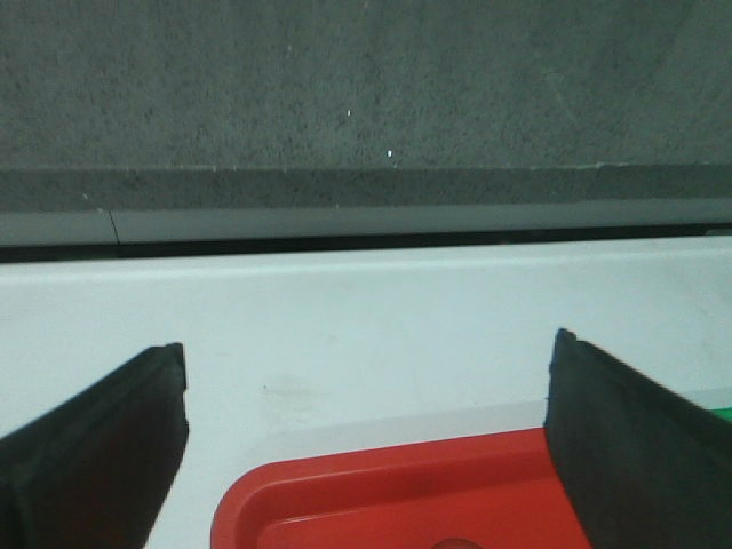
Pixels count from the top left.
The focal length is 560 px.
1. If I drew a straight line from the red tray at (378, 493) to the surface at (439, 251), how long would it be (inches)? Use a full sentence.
Measured in 3D, the distance from the red tray at (378, 493) to the surface at (439, 251) is 8.9 inches.
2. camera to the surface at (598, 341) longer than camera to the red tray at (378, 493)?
Yes
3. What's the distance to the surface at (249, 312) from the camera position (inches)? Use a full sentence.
The surface at (249, 312) has a depth from the camera of 17.1 inches.
